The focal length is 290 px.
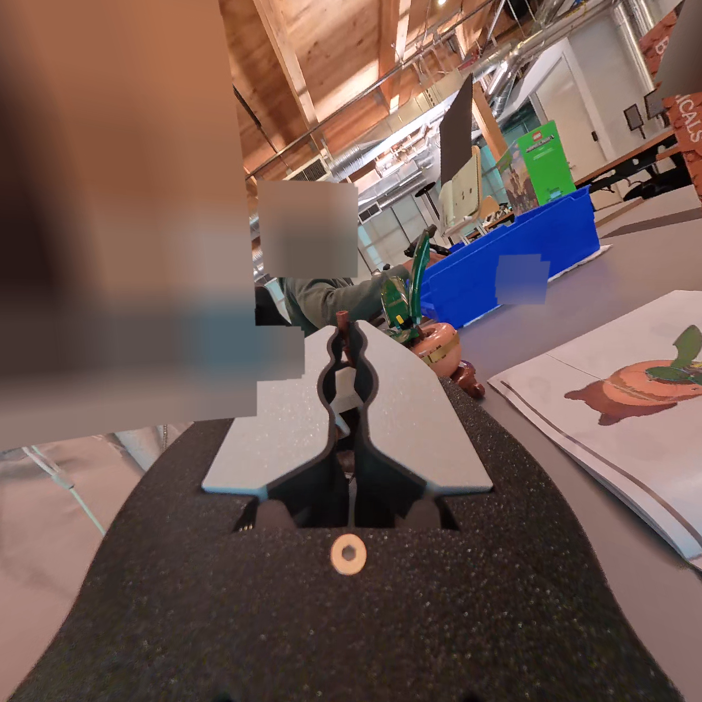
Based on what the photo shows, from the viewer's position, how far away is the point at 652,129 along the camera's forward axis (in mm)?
4078

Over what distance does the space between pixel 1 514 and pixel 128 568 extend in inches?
7.53

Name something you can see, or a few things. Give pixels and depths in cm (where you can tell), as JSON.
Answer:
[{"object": "blue bin", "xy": [494, 262]}, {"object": "peach pot model", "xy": [438, 343], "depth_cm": 26.6}, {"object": "grey table", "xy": [513, 349], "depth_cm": 33.2}, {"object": "open instruction booklet", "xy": [607, 418], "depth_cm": 17.7}]

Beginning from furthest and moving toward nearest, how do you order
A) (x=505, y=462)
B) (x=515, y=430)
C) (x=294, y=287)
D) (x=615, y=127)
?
(x=615, y=127)
(x=294, y=287)
(x=515, y=430)
(x=505, y=462)

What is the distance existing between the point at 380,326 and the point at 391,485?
0.89 meters

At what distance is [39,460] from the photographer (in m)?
0.18

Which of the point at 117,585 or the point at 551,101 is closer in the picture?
the point at 117,585

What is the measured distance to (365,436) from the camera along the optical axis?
0.07 metres

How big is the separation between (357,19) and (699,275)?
4.67 meters

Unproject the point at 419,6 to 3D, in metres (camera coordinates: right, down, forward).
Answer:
(0.799, -3.993, 3.413)

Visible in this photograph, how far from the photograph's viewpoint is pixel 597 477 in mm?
148

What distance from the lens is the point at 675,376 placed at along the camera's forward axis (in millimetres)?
178

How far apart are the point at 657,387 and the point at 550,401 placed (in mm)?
57

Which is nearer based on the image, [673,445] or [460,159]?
[673,445]

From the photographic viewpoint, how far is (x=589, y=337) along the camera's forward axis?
0.27 meters

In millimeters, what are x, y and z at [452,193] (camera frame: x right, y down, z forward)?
(406, -628, 1177)

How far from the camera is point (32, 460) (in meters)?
0.19

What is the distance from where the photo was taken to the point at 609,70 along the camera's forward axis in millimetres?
4139
